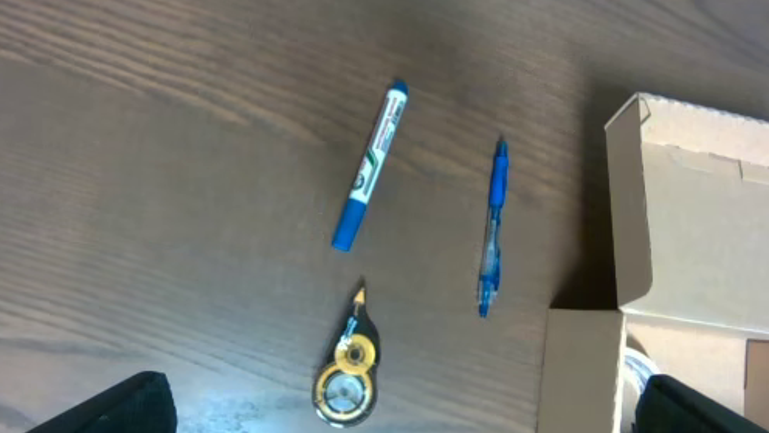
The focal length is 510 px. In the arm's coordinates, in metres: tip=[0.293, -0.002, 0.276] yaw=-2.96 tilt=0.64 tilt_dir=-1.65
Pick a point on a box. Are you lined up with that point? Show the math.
Box: at (754, 199)
Going straight down, the gripper lands at: (322, 327)
Error right in the image ≈ 0.290 m
Error up in the image ≈ 0.093 m
Image right, in the arm's axes = (cos(yaw), sin(yaw)) = (cos(-2.96), sin(-2.96)) = (-0.984, -0.181)
Image up, in the arm's axes = (-sin(yaw), cos(yaw)) = (0.181, -0.984)
Move = error right × image right + error up × image up = 0.290 × (-0.984, -0.181) + 0.093 × (0.181, -0.984) = (-0.269, -0.144) m
New position = tip + move = (0.293, -0.002) + (-0.269, -0.144) = (0.024, -0.146) m
Length of the move = √((-0.269)² + (-0.144)²) = 0.305 m
Lined up (within 0.02 m)? 0.305 ≥ 0.02, so no
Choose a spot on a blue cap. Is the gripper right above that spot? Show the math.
Blue cap: at (354, 213)
Going straight down, the gripper lands at: (322, 327)
Error right in the image ≈ 0.020 m
Error up in the image ≈ 0.085 m
Image right, in the arm's axes = (cos(yaw), sin(yaw)) = (cos(-2.96), sin(-2.96)) = (-0.984, -0.181)
Image up, in the arm's axes = (-sin(yaw), cos(yaw)) = (0.181, -0.984)
Move = error right × image right + error up × image up = 0.020 × (-0.984, -0.181) + 0.085 × (0.181, -0.984) = (-0.004, -0.087) m
New position = tip + move = (0.293, -0.002) + (-0.004, -0.087) = (0.289, -0.089) m
Length of the move = √((-0.004)² + (-0.087)²) = 0.087 m
Lined up (within 0.02 m)? 0.087 ≥ 0.02, so no
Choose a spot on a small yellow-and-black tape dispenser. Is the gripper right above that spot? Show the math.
Small yellow-and-black tape dispenser: at (343, 394)
Going straight down, the gripper lands at: (322, 327)
Error right in the image ≈ 0.016 m
Error up in the image ≈ -0.047 m
Image right, in the arm's axes = (cos(yaw), sin(yaw)) = (cos(-2.96), sin(-2.96)) = (-0.984, -0.181)
Image up, in the arm's axes = (-sin(yaw), cos(yaw)) = (0.181, -0.984)
Move = error right × image right + error up × image up = 0.016 × (-0.984, -0.181) + (-0.047) × (0.181, -0.984) = (-0.024, 0.043) m
New position = tip + move = (0.293, -0.002) + (-0.024, 0.043) = (0.269, 0.041) m
Length of the move = √((-0.024)² + 0.043²) = 0.049 m
Lined up (within 0.02 m)? 0.049 ≥ 0.02, so no
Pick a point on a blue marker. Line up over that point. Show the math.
Blue marker: at (371, 166)
Going straight down, the gripper lands at: (322, 327)
Error right in the image ≈ 0.031 m
Error up in the image ≈ 0.120 m
Image right, in the arm's axes = (cos(yaw), sin(yaw)) = (cos(-2.96), sin(-2.96)) = (-0.984, -0.181)
Image up, in the arm's axes = (-sin(yaw), cos(yaw)) = (0.181, -0.984)
Move = error right × image right + error up × image up = 0.031 × (-0.984, -0.181) + 0.120 × (0.181, -0.984) = (-0.009, -0.124) m
New position = tip + move = (0.293, -0.002) + (-0.009, -0.124) = (0.284, -0.126) m
Length of the move = √((-0.009)² + (-0.124)²) = 0.124 m
Lined up to begin with (within 0.02 m)? 0.124 ≥ 0.02, so no
